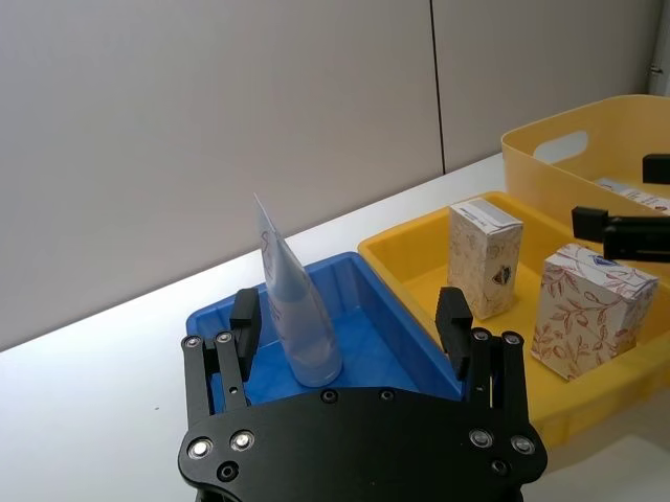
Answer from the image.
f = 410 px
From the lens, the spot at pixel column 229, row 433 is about 11 cm away.
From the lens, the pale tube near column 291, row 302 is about 30 cm away.
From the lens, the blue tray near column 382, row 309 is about 36 cm away.
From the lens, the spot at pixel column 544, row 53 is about 67 cm away.
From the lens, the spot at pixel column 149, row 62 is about 43 cm away.
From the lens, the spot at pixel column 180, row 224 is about 53 cm away.
